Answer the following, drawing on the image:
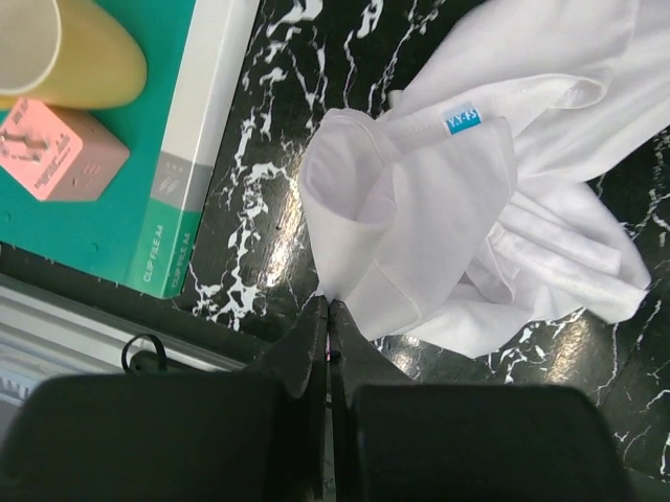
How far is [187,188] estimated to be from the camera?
13.52 inches

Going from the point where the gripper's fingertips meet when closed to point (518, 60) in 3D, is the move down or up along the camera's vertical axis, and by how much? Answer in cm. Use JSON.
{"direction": "up", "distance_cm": 14.6}

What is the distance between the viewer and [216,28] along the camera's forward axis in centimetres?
31.8

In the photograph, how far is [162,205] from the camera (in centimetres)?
35.0

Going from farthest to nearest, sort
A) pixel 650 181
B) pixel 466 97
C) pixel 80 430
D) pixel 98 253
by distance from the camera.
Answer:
pixel 98 253, pixel 650 181, pixel 466 97, pixel 80 430

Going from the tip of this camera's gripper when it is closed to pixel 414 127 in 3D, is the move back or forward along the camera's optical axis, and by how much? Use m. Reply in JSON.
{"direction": "forward", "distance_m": 0.100}

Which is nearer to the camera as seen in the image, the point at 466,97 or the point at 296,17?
the point at 466,97

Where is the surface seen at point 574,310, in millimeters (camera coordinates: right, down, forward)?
(195, 45, 333)

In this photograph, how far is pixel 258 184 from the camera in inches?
13.89

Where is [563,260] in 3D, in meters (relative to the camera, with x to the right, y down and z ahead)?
(0.174, 0.005, 0.310)

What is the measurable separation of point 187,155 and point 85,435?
33.7 centimetres

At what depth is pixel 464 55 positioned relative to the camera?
26.4 centimetres

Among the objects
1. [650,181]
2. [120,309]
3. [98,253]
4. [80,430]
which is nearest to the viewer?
[80,430]

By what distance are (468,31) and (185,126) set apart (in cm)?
22.6

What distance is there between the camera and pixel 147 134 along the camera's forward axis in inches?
13.62

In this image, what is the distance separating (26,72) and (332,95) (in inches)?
8.35

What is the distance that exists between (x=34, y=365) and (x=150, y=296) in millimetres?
159

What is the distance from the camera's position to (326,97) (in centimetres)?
33.1

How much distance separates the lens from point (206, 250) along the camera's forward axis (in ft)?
1.218

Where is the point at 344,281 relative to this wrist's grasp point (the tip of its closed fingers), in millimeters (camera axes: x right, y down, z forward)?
(5, -9, 1)

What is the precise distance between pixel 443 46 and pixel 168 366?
0.362 m

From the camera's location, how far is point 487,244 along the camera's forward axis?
0.313 metres

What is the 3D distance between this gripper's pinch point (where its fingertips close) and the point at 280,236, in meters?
0.219

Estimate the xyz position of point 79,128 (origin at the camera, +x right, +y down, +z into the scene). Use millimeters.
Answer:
(-196, -96, 307)

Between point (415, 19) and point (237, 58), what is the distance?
14.4 centimetres

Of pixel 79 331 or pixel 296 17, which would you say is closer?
pixel 296 17

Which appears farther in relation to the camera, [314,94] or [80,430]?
[314,94]
